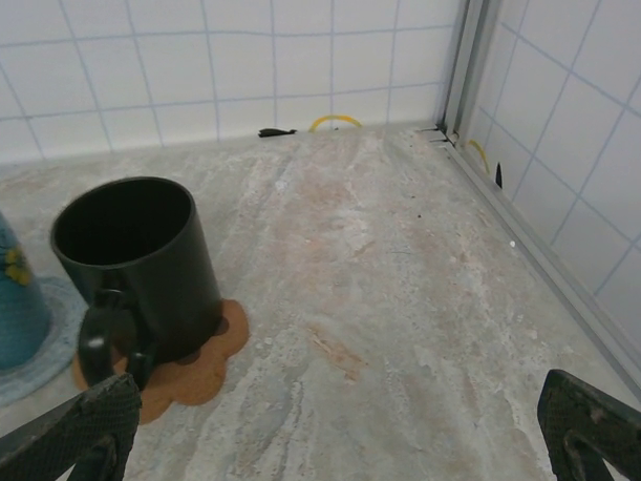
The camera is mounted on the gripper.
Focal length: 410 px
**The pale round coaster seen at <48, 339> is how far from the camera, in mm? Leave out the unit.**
291

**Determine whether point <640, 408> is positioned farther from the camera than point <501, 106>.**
No.

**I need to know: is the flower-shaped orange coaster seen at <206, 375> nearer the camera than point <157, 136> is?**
Yes.

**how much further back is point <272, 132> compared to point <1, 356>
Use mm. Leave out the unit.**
286

